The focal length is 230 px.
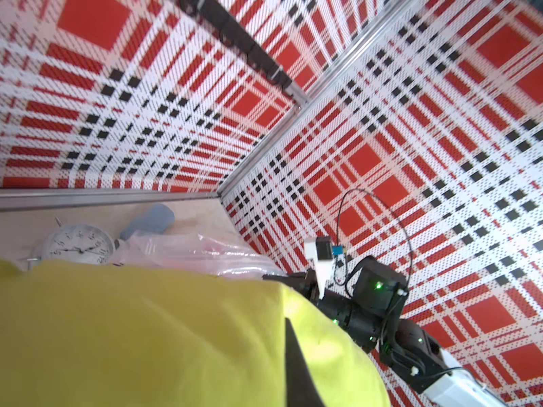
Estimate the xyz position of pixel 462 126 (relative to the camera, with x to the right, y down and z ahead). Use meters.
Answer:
(0.483, -0.184, 0.594)

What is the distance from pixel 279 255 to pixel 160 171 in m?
0.485

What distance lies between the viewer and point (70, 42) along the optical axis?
1.008 ft

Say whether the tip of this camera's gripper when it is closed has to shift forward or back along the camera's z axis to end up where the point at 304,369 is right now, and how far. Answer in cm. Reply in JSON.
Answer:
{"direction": "back", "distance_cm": 3.0}

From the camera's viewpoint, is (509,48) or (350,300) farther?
(509,48)

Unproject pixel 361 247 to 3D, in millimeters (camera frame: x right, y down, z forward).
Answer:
(277, 126, 721)

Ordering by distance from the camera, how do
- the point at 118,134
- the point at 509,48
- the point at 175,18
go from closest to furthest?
the point at 175,18
the point at 118,134
the point at 509,48

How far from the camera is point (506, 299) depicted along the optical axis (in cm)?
57.3

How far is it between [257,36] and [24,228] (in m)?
0.545

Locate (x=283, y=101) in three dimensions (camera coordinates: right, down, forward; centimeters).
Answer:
(3.5, -29.4, 70.5)

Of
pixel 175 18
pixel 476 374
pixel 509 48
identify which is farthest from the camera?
pixel 476 374

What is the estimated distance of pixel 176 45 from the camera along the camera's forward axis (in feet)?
1.280

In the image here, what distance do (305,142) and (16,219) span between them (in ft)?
2.370

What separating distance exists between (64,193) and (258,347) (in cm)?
60.6

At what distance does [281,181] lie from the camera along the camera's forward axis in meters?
0.833

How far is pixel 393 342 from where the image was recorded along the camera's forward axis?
35.2cm

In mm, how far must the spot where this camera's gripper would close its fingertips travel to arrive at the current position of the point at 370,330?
347

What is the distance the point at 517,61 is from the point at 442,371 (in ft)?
2.155

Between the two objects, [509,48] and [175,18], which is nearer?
[175,18]

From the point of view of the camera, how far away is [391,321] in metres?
0.358

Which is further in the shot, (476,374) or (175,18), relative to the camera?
(476,374)

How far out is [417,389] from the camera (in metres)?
0.341

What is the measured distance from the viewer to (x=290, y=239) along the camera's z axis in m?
0.830

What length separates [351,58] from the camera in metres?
0.684

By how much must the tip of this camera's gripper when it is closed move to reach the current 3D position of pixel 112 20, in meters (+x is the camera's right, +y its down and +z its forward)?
(-0.222, -0.292, 0.218)

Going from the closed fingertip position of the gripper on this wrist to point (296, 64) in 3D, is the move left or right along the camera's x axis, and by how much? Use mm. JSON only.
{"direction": "right", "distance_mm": 69}

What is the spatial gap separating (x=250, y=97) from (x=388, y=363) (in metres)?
0.601
